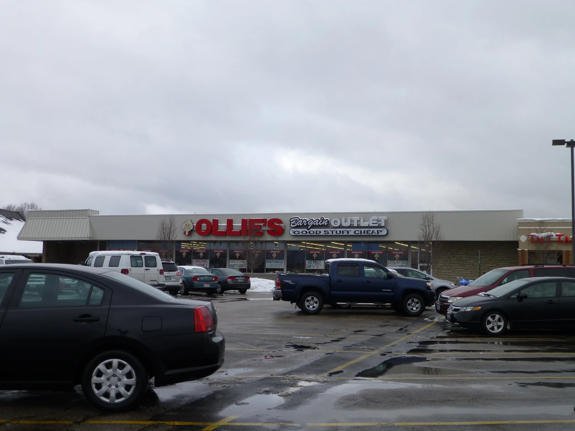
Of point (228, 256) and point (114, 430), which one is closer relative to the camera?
point (114, 430)

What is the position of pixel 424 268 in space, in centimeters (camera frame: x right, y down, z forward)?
(993, 386, 3894)

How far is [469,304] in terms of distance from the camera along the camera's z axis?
13.0 meters

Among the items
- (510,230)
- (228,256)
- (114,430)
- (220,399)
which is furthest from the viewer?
(228,256)

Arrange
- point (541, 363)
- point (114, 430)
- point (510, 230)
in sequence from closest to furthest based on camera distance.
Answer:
point (114, 430), point (541, 363), point (510, 230)

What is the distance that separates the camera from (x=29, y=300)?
603cm

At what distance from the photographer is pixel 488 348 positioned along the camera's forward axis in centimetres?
1089

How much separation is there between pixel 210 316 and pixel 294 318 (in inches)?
406

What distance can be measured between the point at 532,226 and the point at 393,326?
24.5 metres

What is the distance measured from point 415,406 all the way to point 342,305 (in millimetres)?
13189

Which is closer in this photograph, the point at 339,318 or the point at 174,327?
the point at 174,327

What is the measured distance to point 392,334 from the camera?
43.0ft

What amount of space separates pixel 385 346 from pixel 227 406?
5591 mm

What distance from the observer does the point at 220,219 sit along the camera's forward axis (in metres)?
42.7

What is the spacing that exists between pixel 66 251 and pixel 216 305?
34.2 metres

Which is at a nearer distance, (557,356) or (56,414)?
(56,414)

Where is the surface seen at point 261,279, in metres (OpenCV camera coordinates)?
(-1.79, 4.45, 37.22)

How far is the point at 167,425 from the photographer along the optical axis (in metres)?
5.51

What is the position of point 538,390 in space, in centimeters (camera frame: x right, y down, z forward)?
(334, 234, 714)

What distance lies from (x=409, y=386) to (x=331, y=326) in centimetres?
745

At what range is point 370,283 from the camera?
17547mm

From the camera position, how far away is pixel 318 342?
11562 millimetres

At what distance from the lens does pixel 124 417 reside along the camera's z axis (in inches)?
227
